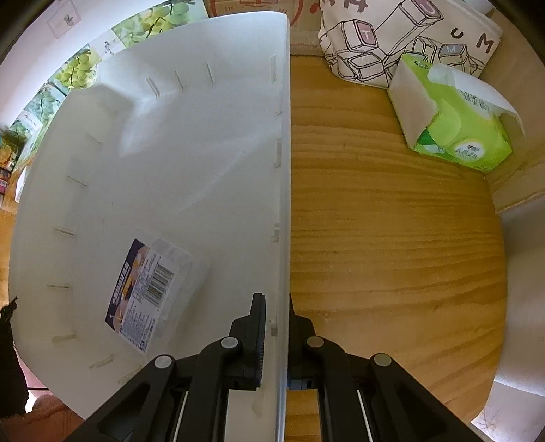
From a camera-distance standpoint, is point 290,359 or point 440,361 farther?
point 440,361

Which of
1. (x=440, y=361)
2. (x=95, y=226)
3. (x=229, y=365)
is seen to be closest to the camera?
(x=229, y=365)

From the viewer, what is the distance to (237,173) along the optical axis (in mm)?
177

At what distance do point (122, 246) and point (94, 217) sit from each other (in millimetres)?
60

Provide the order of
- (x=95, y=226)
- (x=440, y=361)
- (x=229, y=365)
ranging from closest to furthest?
(x=229, y=365), (x=440, y=361), (x=95, y=226)

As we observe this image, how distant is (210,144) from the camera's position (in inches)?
7.31

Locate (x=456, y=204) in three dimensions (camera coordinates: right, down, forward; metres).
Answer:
(0.186, -0.022, 0.162)

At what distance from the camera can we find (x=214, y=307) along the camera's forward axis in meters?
0.145

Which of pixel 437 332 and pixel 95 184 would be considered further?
pixel 95 184

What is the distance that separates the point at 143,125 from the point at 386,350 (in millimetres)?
323

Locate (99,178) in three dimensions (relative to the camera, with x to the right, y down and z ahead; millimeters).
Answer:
(-195, -55, 187)

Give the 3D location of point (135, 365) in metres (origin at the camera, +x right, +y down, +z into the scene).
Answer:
(-0.114, 0.116, 0.124)

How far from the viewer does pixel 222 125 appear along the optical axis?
191 millimetres

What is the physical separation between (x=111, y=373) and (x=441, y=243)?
32.5cm

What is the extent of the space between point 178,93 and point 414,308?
0.318m

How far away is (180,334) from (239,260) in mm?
74

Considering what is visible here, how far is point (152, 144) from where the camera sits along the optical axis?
19.1 centimetres

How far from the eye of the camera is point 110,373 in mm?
119

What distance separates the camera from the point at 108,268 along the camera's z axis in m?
0.155

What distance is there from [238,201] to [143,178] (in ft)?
0.335

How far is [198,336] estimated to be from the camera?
5.39 inches

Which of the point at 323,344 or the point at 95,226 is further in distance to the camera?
the point at 95,226

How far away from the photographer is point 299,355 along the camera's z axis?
0.071 metres
